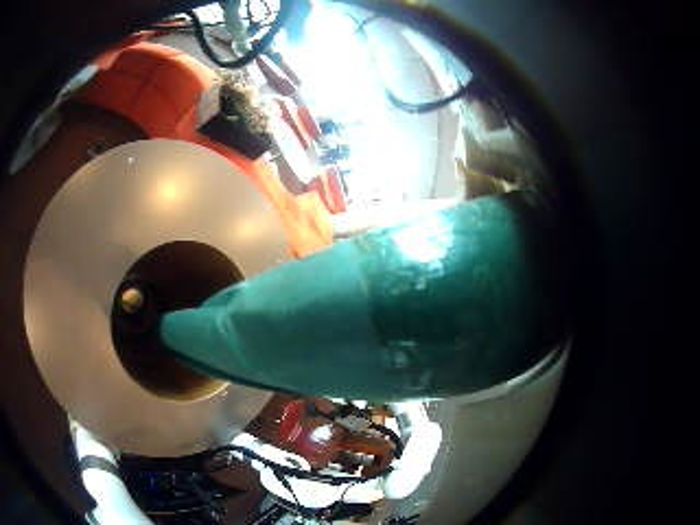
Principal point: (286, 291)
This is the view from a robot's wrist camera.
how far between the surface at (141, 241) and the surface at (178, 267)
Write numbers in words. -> twenty-one centimetres
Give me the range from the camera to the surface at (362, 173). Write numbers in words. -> three hundred twenty-four centimetres
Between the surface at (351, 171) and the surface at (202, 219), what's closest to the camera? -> the surface at (202, 219)
